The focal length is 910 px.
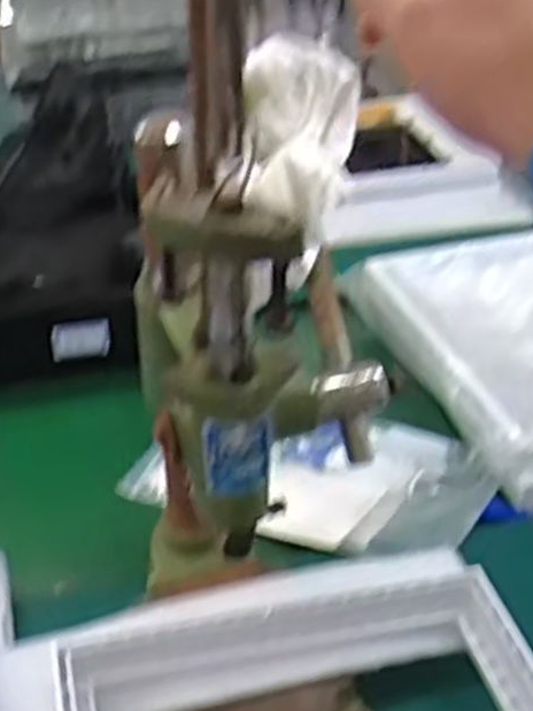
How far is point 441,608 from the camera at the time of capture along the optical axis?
556 millimetres

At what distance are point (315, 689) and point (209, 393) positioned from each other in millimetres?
205

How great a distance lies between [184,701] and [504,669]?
0.623 ft

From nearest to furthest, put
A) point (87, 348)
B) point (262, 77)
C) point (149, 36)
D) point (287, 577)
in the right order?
point (262, 77) < point (287, 577) < point (87, 348) < point (149, 36)

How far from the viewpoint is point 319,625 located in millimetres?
546

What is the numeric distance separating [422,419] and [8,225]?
1.429ft

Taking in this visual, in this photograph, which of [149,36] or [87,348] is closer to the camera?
[87,348]

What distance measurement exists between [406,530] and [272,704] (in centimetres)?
20.4

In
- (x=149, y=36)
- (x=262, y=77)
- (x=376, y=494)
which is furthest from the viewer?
(x=149, y=36)

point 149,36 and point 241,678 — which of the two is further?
point 149,36

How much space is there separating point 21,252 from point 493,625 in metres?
0.575

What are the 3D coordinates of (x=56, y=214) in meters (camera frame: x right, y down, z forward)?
(-0.208, -0.135, 0.925)

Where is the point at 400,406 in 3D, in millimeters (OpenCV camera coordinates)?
(126, 51, 888)

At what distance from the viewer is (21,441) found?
88.0 cm

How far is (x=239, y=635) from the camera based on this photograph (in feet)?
1.760

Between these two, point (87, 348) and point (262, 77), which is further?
point (87, 348)

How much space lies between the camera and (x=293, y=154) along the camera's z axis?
0.513 meters

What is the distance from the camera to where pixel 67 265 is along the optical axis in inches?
35.80

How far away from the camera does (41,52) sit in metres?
1.279

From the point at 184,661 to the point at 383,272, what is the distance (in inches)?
19.08

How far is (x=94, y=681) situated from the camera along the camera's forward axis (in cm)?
50.6

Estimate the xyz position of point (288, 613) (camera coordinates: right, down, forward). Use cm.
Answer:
(1.5, 15.8, 54.3)

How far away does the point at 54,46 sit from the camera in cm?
127.7
